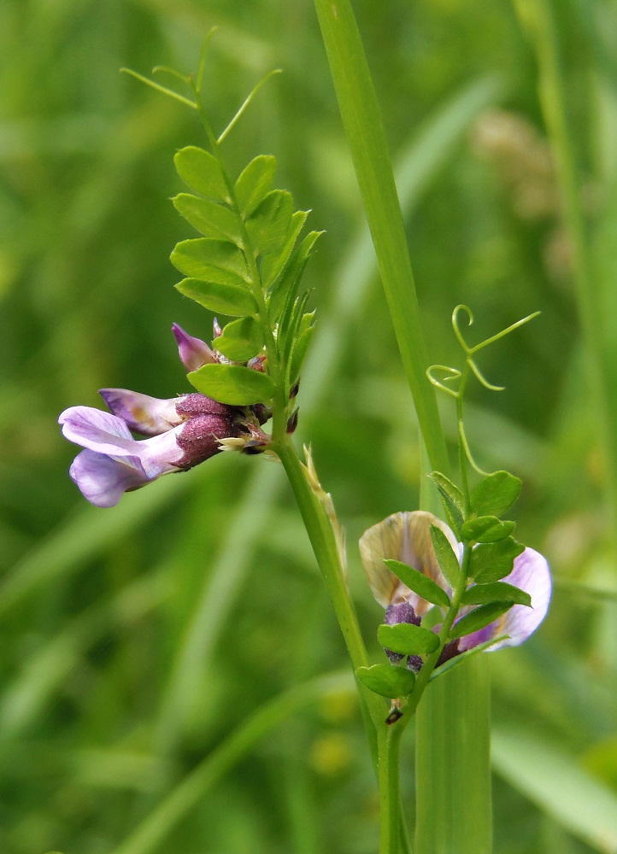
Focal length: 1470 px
The direct distance between the flower petal located at (405, 550) and the flower wing petal located at (519, 614) works out to 1.3 centimeters.
The actual distance between the green leaflet located at (290, 277) and the green stem located at (328, 560) is close to 2.5 centimeters.
The image puts the flower wing petal located at (519, 614) at a depth of 13.5 centimeters.
The green stem located at (328, 560) has a depth from the camera of 12.9 centimeters.
